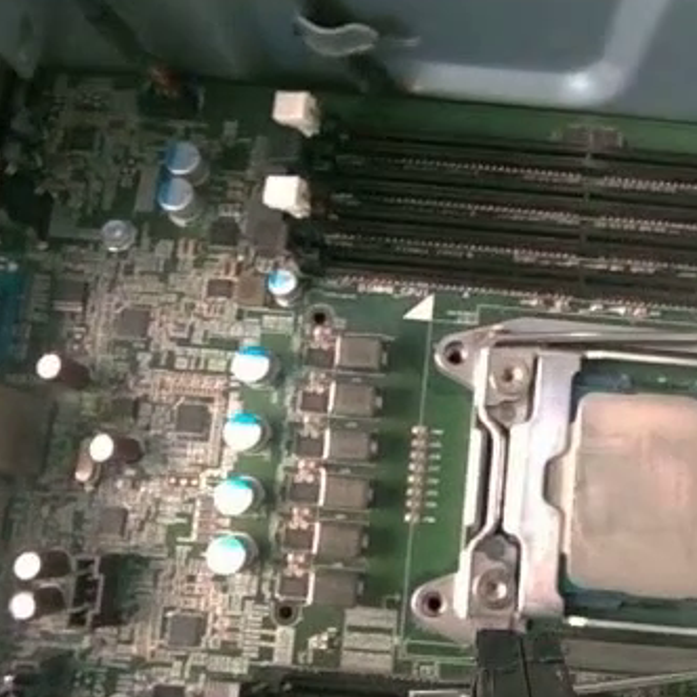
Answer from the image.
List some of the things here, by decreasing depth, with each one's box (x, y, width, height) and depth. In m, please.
1. cylindrical capacitor: [101, 218, 38, 36], 0.194 m
2. cylindrical capacitor: [162, 139, 46, 46], 0.191 m
3. cylindrical capacitor: [157, 176, 45, 51], 0.189 m
4. cylindrical capacitor: [267, 267, 35, 40], 0.186 m
5. cylindrical capacitor: [231, 344, 46, 42], 0.183 m
6. cylindrical capacitor: [223, 411, 46, 42], 0.180 m
7. cylindrical capacitor: [36, 353, 54, 37], 0.178 m
8. cylindrical capacitor: [212, 477, 53, 42], 0.177 m
9. cylindrical capacitor: [88, 432, 55, 32], 0.175 m
10. cylindrical capacitor: [206, 535, 50, 40], 0.175 m
11. cylindrical capacitor: [13, 548, 60, 34], 0.170 m
12. cylindrical capacitor: [8, 584, 61, 37], 0.170 m

